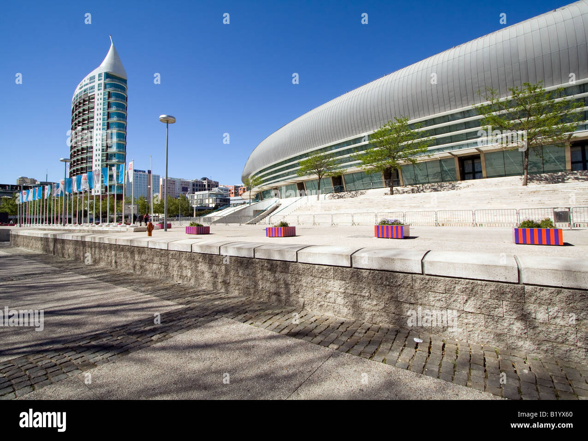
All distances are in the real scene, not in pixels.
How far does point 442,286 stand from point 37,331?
5982mm

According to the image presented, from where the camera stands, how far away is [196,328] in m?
4.19

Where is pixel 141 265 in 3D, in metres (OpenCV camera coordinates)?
(-4.76, 1.41, 8.48)

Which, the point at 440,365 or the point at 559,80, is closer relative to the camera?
the point at 440,365

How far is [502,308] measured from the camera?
126 inches

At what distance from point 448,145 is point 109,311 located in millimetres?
49521

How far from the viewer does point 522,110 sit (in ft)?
99.7

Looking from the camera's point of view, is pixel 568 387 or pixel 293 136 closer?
pixel 568 387

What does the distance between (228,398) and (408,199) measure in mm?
32505

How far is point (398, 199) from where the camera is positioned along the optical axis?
105ft

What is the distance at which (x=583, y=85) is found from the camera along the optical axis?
34666 mm

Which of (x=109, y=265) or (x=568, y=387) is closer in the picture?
(x=568, y=387)

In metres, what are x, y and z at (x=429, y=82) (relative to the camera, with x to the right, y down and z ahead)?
(23.60, -23.99, 46.67)

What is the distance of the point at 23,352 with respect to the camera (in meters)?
3.52

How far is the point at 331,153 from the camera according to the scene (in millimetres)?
57493

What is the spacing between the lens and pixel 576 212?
17.6 metres

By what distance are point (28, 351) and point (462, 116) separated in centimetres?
5393

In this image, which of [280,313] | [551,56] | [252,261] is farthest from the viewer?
[551,56]

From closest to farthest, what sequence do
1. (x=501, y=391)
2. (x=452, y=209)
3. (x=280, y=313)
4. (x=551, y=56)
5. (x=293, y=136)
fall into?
1. (x=501, y=391)
2. (x=280, y=313)
3. (x=452, y=209)
4. (x=551, y=56)
5. (x=293, y=136)

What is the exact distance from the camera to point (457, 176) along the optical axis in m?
43.4

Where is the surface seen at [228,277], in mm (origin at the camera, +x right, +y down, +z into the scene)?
(-1467, 1272, 6091)

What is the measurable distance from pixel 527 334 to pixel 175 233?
65.9 ft

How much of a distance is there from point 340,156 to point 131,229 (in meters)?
47.9
